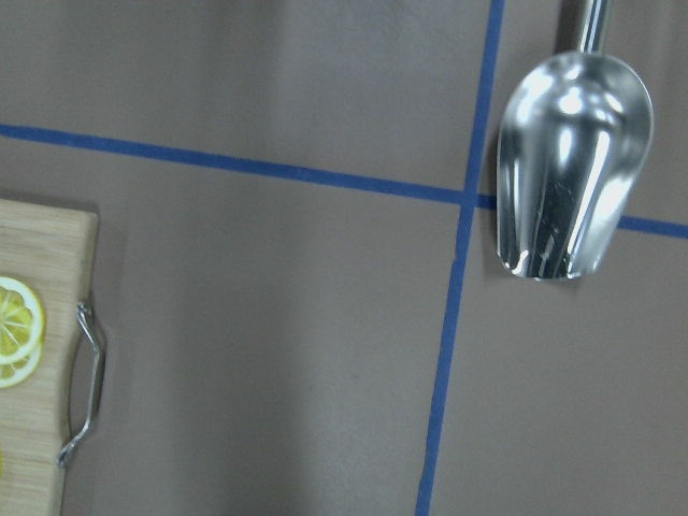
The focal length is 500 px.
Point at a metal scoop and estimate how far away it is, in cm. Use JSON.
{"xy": [576, 124], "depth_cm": 32.9}
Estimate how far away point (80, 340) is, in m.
0.354
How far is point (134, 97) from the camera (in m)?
0.354
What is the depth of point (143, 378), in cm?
35.8
